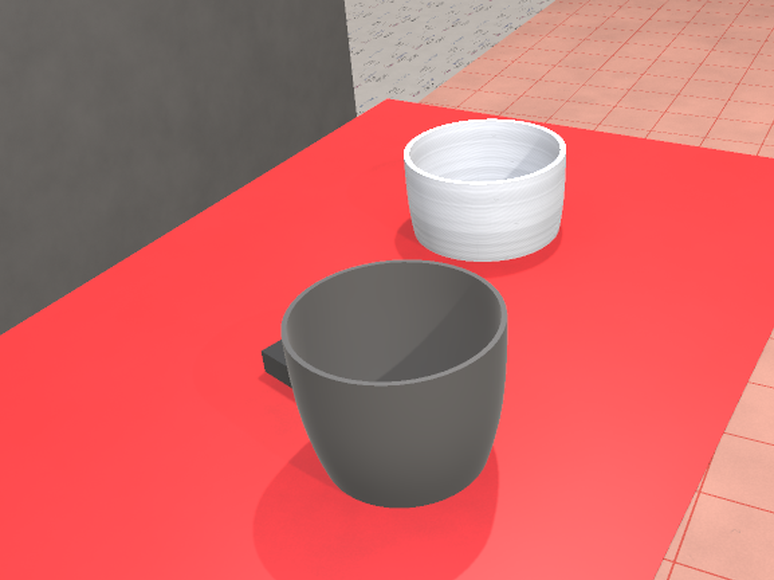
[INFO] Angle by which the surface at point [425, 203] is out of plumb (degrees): 2
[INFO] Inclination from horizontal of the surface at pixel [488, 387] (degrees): 88
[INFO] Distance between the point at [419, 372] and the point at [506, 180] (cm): 12.2
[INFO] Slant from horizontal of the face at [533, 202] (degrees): 89
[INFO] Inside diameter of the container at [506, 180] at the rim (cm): 8.0
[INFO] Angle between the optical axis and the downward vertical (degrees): 59
